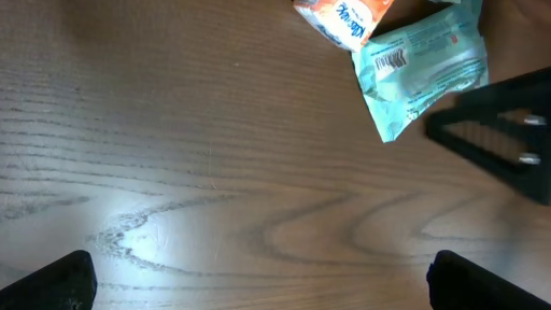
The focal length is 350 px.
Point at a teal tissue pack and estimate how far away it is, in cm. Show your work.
Pixel: (422, 61)
Endpoints: (364, 96), (484, 46)
Apparent span = √((484 - 364)² + (96 - 46)²) = 130 px
True span ≈ 10.2 cm
Distance = focal length × true span / apparent span = 350 × 10.2 / 130 = 27.5 cm
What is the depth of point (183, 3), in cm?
21.3
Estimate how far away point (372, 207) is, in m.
0.336
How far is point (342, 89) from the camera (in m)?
0.278
